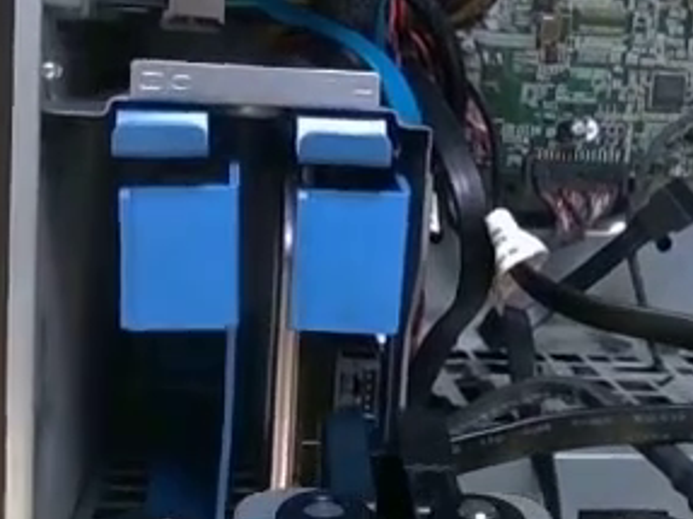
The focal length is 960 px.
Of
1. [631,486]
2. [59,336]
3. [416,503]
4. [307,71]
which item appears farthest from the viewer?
[631,486]

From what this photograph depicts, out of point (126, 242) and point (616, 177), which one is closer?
point (126, 242)

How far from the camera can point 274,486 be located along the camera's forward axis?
0.189 meters

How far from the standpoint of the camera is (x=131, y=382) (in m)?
0.303

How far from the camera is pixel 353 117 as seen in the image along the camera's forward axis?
170mm

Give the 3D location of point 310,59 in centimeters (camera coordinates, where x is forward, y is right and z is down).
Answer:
(21.9, -0.8, -4.7)

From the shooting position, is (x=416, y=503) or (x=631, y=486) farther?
(x=631, y=486)

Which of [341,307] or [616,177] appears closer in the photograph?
[341,307]

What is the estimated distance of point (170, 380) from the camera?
304 mm

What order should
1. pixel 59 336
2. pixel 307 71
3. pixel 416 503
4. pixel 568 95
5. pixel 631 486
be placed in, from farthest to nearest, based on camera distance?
pixel 568 95 > pixel 631 486 > pixel 59 336 > pixel 307 71 > pixel 416 503

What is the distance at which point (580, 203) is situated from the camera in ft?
1.026

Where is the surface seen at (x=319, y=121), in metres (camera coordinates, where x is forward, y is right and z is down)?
(0.168, -0.005, -0.025)

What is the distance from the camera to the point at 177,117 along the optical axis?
163 mm

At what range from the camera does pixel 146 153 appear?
16.1 cm

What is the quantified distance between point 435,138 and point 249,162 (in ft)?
0.177

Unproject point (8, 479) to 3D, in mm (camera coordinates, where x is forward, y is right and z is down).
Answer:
(162, -57, 37)

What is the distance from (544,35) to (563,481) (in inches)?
5.44

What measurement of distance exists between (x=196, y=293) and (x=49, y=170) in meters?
0.034

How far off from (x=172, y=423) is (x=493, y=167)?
5.06 inches

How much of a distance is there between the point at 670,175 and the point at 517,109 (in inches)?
2.24

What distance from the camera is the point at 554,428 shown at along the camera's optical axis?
0.609 ft

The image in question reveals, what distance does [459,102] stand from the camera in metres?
0.231

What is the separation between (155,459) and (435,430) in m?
0.144
